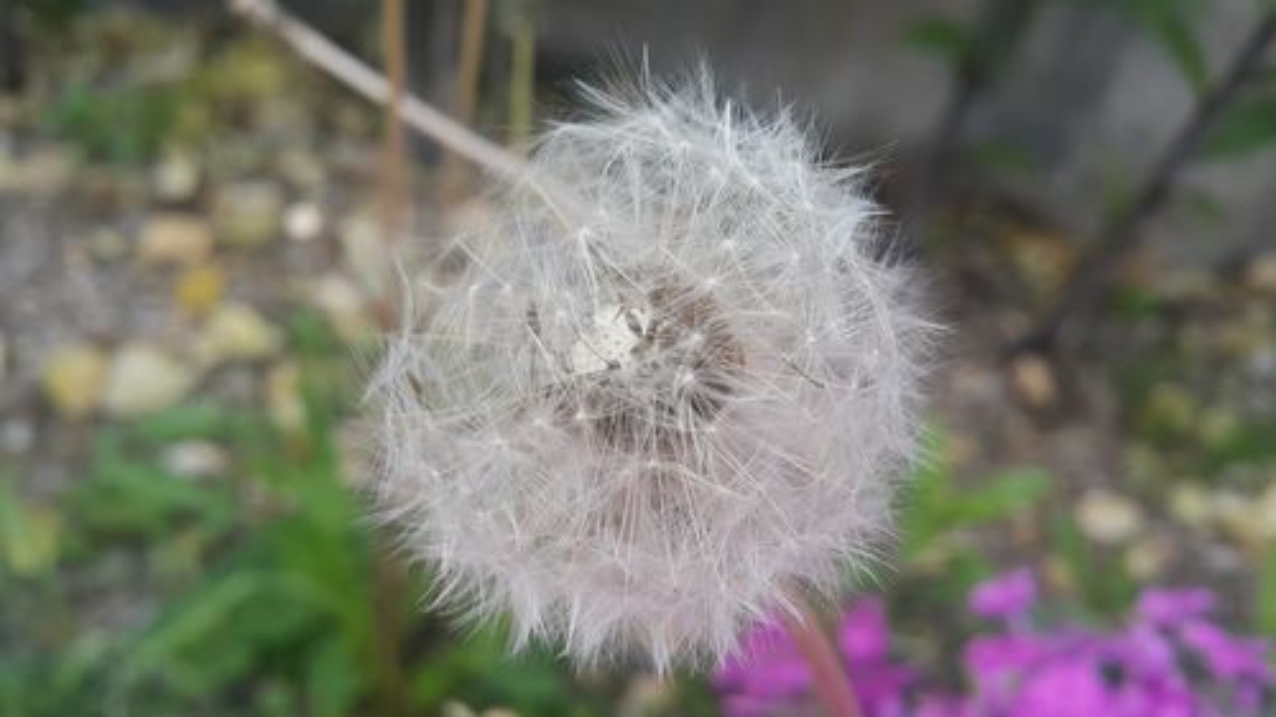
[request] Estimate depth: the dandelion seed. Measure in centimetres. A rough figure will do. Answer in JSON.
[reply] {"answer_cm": 18}
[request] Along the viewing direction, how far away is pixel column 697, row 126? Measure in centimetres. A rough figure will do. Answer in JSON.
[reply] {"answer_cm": 19}
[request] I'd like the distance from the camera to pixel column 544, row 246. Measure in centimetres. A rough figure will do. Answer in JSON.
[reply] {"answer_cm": 18}
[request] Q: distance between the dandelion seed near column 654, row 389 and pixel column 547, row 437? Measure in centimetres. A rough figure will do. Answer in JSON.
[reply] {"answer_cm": 1}
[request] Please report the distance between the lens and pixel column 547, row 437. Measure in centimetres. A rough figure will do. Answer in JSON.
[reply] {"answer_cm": 18}
